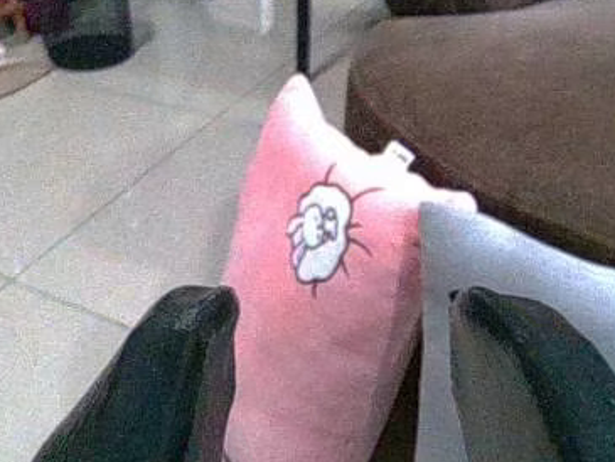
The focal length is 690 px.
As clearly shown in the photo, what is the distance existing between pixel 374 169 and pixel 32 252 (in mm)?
657

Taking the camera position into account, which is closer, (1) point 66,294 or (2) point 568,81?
(2) point 568,81

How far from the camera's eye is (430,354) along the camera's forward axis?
46.9 centimetres

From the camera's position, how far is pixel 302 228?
1.813 feet

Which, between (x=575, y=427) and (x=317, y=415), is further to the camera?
(x=317, y=415)

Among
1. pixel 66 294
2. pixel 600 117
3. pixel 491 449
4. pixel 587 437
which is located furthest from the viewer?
pixel 66 294

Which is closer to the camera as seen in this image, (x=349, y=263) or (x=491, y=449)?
(x=491, y=449)

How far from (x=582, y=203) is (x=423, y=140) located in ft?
0.45

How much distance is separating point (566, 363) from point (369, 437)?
1.782 ft

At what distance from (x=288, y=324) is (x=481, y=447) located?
1.555ft

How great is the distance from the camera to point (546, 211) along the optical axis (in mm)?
498

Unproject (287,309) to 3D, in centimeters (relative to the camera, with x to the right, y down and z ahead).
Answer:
(-1.7, 6.6, 56.3)

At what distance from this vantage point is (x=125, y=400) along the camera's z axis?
0.07 m

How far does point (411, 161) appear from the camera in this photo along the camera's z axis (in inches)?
22.64

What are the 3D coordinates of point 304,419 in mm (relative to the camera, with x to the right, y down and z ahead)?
(-3, 163, 586)

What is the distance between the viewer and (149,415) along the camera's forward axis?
65 millimetres

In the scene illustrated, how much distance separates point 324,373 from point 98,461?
507 millimetres

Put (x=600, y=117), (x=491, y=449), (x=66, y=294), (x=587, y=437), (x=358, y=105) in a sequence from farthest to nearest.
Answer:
(x=66, y=294)
(x=358, y=105)
(x=600, y=117)
(x=491, y=449)
(x=587, y=437)

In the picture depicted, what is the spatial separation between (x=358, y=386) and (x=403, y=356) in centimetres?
4.6

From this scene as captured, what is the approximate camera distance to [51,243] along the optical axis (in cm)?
100.9

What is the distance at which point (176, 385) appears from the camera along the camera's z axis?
69mm

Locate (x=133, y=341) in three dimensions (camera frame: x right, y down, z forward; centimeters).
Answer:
(-2.0, 1.3, 7.7)

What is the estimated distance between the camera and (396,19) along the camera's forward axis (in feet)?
2.47
